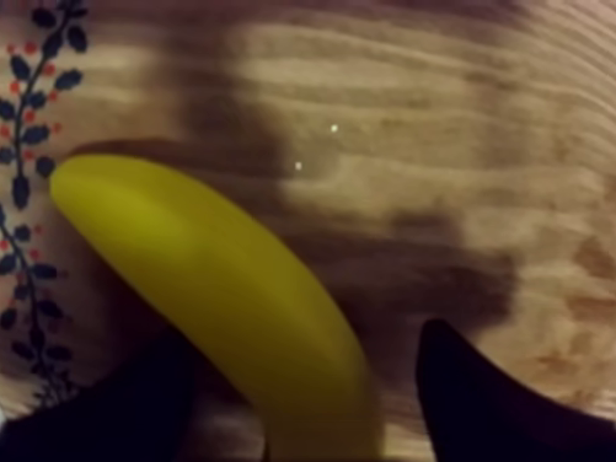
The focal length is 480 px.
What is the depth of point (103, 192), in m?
0.091
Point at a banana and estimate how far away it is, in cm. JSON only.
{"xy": [207, 266], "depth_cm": 9.2}
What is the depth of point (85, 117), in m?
0.104
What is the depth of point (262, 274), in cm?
9.4
